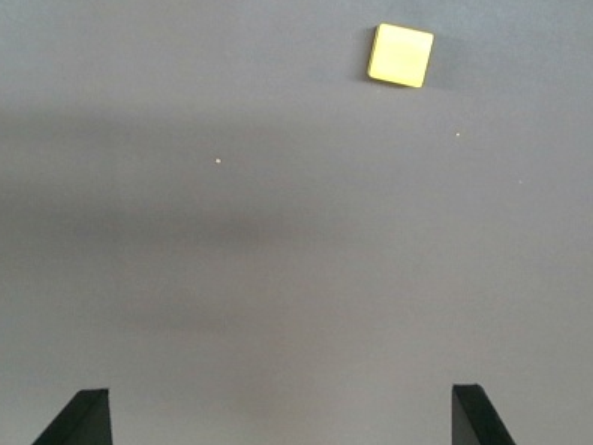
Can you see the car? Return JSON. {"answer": false}
